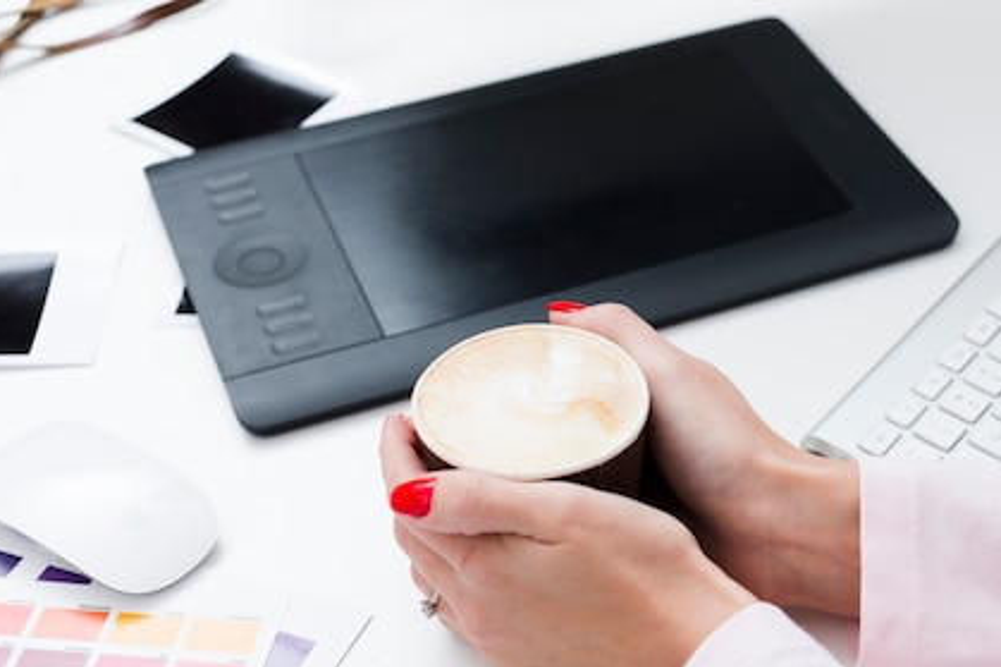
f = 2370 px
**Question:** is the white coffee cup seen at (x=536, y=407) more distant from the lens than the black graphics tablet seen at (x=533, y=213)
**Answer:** nope

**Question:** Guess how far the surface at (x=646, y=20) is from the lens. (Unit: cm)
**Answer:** Somewhere near 120 centimeters.

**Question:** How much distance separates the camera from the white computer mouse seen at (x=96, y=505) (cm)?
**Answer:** I'd say 93 centimeters.

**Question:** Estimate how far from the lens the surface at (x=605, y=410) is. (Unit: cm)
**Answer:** It's roughly 89 centimeters from the lens.

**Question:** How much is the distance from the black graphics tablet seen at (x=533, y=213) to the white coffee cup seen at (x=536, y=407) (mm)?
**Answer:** They're about 196 millimeters apart.

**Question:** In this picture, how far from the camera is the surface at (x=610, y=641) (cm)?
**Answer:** 87 centimeters from the camera.

